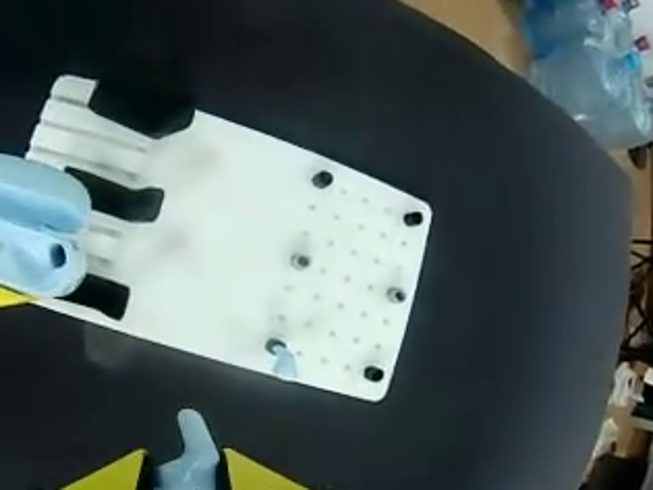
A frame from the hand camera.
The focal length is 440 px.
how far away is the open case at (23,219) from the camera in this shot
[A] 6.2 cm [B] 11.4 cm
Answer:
[B] 11.4 cm
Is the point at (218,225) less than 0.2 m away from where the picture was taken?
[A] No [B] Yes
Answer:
[A] No
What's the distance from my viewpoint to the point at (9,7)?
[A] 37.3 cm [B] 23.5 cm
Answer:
[B] 23.5 cm
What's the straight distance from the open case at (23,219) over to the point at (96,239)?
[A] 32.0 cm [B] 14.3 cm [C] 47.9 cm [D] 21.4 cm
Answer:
[B] 14.3 cm
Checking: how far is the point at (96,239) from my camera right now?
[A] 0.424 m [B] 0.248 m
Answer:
[B] 0.248 m
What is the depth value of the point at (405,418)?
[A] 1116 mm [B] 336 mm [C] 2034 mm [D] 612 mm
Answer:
[B] 336 mm
